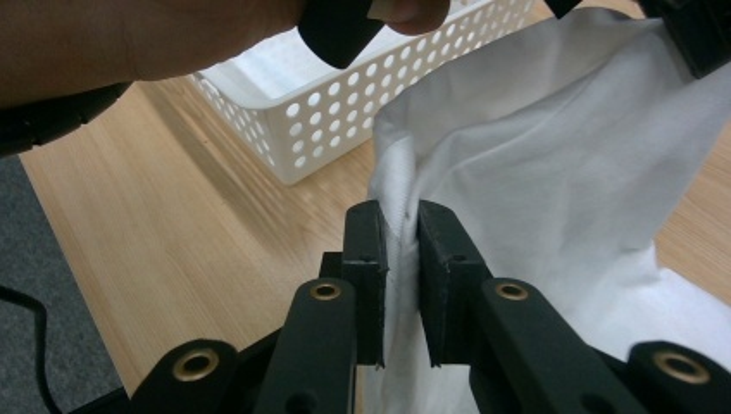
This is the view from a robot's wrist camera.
In this image, the depth of the point at (180,107) is roughly 31.9 cm.
The point at (71,394) has a depth from the camera of 75.4 cm.
Looking through the camera, the point at (80,397) is about 75.2 cm away.
Taking depth into account, the point at (180,107) and the point at (162,199) are 9.7 cm apart.
Along the camera's viewing axis, the point at (212,169) is 28.0 cm out.
A string stretched from the point at (71,394) to the point at (212,169) would measure 78.9 cm.
In this image, the depth of the point at (104,263) is roughly 23.6 cm.
